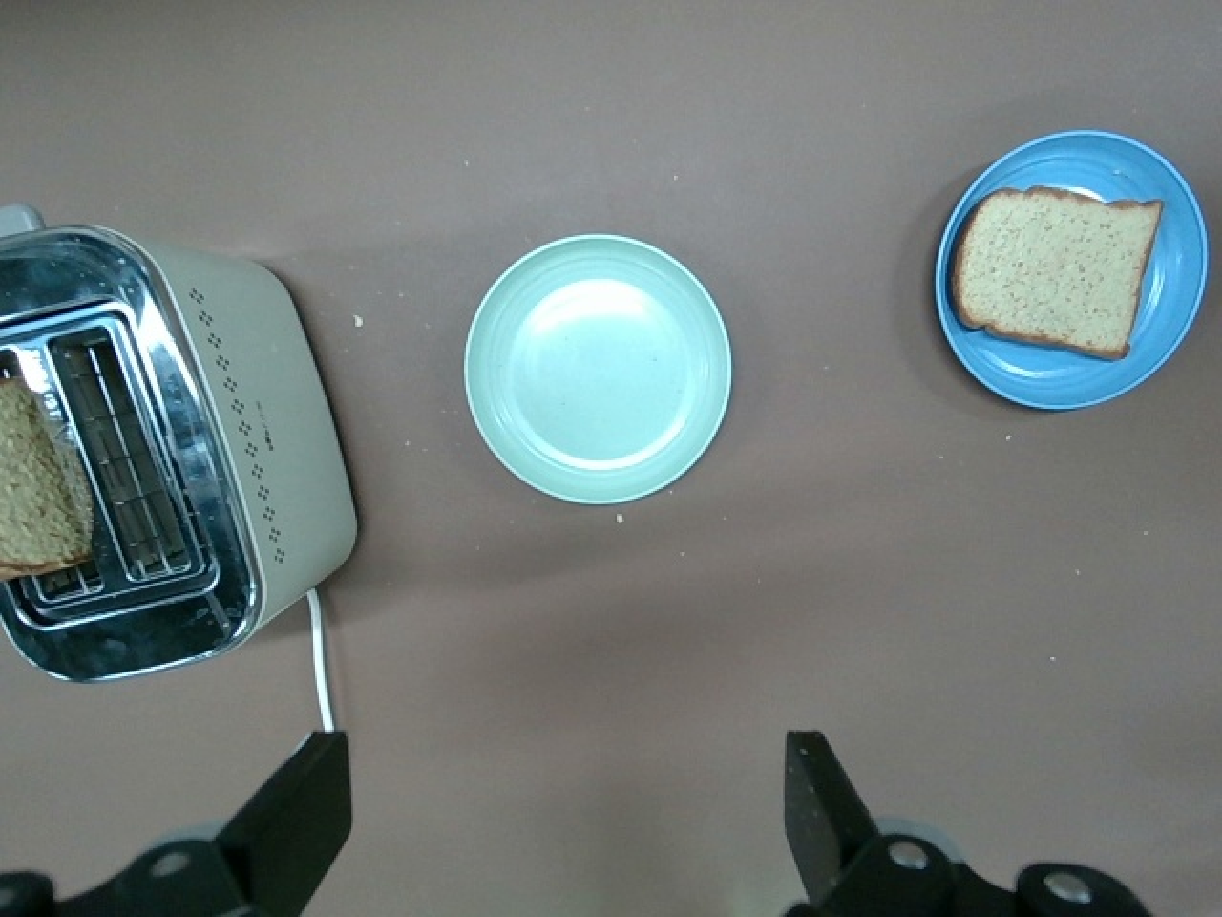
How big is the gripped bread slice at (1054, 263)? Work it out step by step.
Physical size ~ 13.7 cm
Edge pixels: (960, 244), (1141, 281)
Size in the image = sqrt((1141 - 960)**2 + (281 - 244)**2) = 185 px
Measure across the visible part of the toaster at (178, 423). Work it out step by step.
Physical size ~ 24.0 cm
Edge pixels: (178, 249), (178, 665)
Size in the image = 665 - 249 = 416 px
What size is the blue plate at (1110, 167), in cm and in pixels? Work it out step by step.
Physical size ~ 20.1 cm
Edge pixels: (970, 371), (1172, 168)
Size in the image = sqrt((1172 - 970)**2 + (371 - 168)**2) = 286 px
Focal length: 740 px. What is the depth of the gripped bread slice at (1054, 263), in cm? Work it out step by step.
Depth = focal length * physical size / size in the image = 740 * 13.7 / 185 = 54.8 cm
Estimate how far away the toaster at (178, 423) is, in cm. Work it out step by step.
Depth = focal length * physical size / size in the image = 740 * 24.0 / 416 = 42.7 cm
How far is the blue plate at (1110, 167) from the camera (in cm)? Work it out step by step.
Depth = focal length * physical size / size in the image = 740 * 20.1 / 286 = 52.0 cm
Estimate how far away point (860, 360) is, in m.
0.57
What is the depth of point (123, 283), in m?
0.39
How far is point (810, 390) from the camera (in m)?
0.58
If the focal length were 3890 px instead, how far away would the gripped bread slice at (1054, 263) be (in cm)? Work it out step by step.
Depth = focal length * physical size / size in the image = 3890 * 13.7 / 185 = 288.1 cm
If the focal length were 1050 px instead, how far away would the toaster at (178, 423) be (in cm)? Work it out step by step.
Depth = focal length * physical size / size in the image = 1050 * 24.0 / 416 = 60.6 cm
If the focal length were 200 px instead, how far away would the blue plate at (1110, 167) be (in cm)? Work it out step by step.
Depth = focal length * physical size / size in the image = 200 * 20.1 / 286 = 14.1 cm
